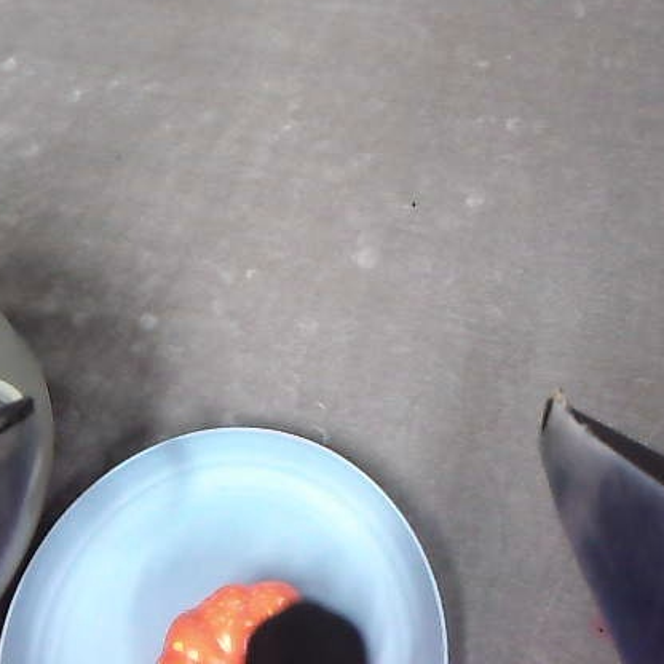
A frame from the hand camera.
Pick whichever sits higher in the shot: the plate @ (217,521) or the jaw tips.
the jaw tips

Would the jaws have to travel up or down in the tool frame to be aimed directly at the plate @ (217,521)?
down

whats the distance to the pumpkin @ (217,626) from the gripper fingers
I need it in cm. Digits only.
19.8

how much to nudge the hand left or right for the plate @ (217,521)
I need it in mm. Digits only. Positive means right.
-39

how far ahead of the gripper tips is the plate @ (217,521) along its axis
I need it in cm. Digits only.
18.6

